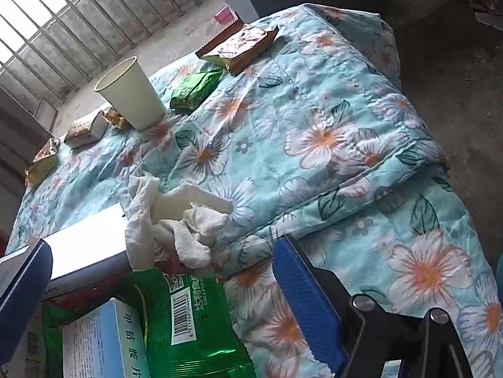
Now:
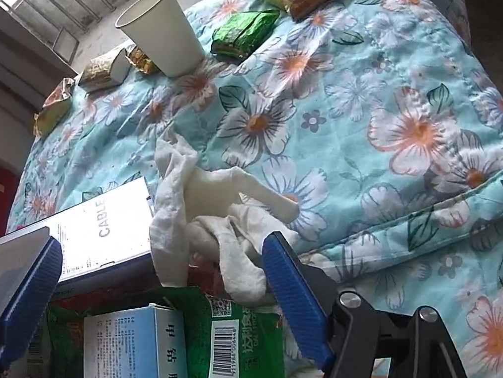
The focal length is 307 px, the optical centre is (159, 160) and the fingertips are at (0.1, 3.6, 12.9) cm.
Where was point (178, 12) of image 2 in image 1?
[144, 78]
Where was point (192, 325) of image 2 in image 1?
[157, 303]
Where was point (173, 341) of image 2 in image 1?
[130, 325]
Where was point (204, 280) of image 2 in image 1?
[166, 267]
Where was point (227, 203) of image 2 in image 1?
[182, 210]
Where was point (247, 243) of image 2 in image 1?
[197, 234]
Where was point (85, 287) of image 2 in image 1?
[74, 283]
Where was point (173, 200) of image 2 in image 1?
[140, 207]
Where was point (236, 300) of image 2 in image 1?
[187, 268]
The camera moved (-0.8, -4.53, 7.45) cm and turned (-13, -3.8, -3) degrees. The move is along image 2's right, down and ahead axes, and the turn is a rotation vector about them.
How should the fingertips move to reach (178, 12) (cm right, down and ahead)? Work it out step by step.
In image 1: (144, 78)
Lens distortion: too large to triangulate
Depth by eye: about 28.5 cm
Right of the camera: about 1.9 cm
Down from the camera: about -15.0 cm
Offset = (right, down, depth) - fingertips = (1.9, -15.0, 28.5) - (0.1, 3.6, 12.9) = (1.8, -18.6, 15.6) cm
Between the fingers? no
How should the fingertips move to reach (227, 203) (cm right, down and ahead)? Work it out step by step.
In image 1: (182, 210)
Lens distortion: small
With the camera's turn undone = (182, 210) rotated by (13, 3.8, 3) degrees = (201, 142)
Disparity in y = 142 - 203 = -61 px
Pixels from centre = 142 - 160 = -18 px
Depth = (focal length * move down - pixels from centre * move ahead) / disparity = (307 * (-4.53) - (-18) * 7.45) / (-61) = (-1390.71 - (-134.1)) / (-61) = -1256.61 / (-61) = 20.6 cm
Right of the camera = (x - centre x) * depth / focal length = (227 - 159) * 20.6 / 307 = 4.6 cm
Down from the camera = (y - centre y) * depth / focal length = (203 - 160) * 20.6 / 307 = 2.9 cm
Offset = (right, down, depth) - fingertips = (4.6, 2.9, 20.6) - (0.1, 3.6, 12.9) = (4.5, -0.7, 7.7) cm
Between the fingers? no
